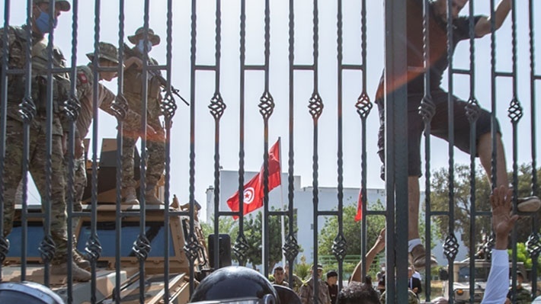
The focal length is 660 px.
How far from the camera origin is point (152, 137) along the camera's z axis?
859 cm

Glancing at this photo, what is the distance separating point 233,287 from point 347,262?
3112 cm

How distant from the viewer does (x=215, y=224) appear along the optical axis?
10.4 feet

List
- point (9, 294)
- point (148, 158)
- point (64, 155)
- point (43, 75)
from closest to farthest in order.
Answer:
point (9, 294) < point (43, 75) < point (64, 155) < point (148, 158)

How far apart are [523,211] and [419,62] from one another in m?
1.14

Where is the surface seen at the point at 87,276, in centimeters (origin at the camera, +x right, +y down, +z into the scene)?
(-154, 104, 540)

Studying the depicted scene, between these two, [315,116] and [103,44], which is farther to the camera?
[103,44]

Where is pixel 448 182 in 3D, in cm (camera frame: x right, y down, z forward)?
(94, 17, 362)

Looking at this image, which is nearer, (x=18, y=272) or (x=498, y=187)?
(x=498, y=187)

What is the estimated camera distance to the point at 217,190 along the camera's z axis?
330cm

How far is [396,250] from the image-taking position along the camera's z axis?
3511 mm

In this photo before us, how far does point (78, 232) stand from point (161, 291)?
6.40 feet

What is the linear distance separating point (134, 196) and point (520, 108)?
5.83m

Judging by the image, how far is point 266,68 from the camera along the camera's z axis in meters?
3.51

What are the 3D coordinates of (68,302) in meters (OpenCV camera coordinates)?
(-0.98, 0.73, 3.12)

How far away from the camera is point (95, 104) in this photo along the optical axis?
3288mm

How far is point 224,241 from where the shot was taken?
415 cm

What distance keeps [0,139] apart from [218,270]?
1.34m

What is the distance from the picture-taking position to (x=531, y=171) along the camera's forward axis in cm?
371

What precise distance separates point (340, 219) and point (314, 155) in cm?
36

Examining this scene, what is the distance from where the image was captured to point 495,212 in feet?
10.9

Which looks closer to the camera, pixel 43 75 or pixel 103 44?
pixel 43 75

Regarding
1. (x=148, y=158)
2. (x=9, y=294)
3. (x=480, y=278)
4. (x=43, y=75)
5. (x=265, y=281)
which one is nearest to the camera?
(x=9, y=294)
